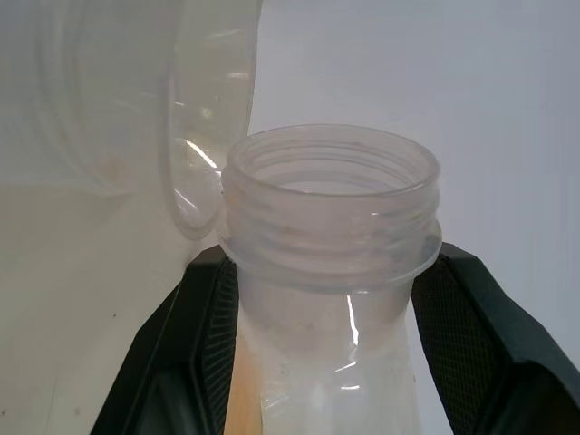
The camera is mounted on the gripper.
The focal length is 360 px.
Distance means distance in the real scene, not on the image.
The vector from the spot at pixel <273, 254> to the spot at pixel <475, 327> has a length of 40 mm.
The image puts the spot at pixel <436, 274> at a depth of 76 mm.
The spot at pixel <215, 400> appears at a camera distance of 65 mm.
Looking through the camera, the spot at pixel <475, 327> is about 63 mm away.
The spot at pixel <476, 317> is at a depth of 63 mm.
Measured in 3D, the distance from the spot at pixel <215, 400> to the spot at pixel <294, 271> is 28 mm.
